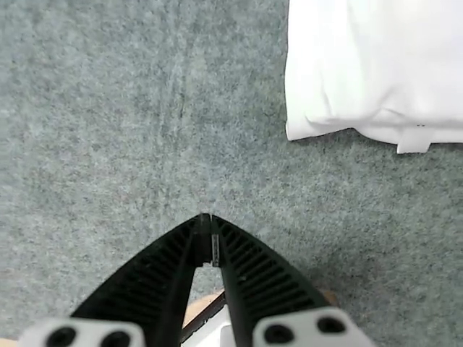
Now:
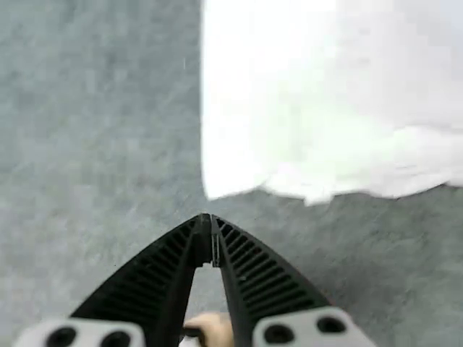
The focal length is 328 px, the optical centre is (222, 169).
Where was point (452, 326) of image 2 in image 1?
out of view
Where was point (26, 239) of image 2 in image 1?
[64, 172]
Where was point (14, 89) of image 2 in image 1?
out of view
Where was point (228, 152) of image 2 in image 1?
[313, 87]
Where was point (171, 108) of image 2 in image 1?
[257, 26]
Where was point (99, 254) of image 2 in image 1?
[145, 196]
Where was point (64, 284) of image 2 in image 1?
[99, 229]
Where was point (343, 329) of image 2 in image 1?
on the gripper
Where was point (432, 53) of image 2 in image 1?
out of view
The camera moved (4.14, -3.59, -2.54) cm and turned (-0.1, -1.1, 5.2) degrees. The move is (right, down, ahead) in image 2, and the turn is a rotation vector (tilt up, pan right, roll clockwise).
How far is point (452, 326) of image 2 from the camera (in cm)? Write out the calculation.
In image 1: out of view, so can't triangulate
Depth ≈ 23.4 cm
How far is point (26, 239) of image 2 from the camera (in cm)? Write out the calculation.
In image 1: (64, 172)
Lens distortion: small
Corrected for the turn = (64, 172) rotated by (0.1, 1.1, -5.2) degrees = (73, 185)
Shift in y = 185 - 239 = -54 px
Pixels from centre = 185 - 169 = 16 px
Depth = (focal length · move down - pixels from centre · move ahead) / shift = (328 · (-3.59) - 16 · (-2.54)) / (-54) = (-1177.52 - (-40.64)) / (-54) = -1136.88 / (-54) = 21.1 cm
